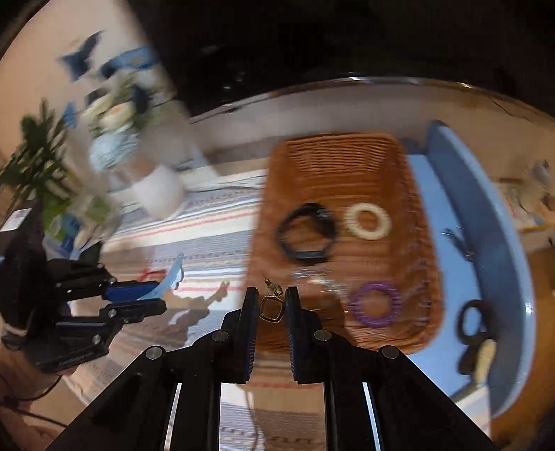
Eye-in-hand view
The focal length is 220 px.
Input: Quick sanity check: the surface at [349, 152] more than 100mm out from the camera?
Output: Yes
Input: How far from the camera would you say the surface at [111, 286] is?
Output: Roughly 144mm
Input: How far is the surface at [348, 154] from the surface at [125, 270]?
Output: Roughly 481mm
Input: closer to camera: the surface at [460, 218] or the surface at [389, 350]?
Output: The surface at [389, 350]
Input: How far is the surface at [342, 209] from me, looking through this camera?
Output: Roughly 283mm
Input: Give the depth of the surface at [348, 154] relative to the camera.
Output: Roughly 309mm
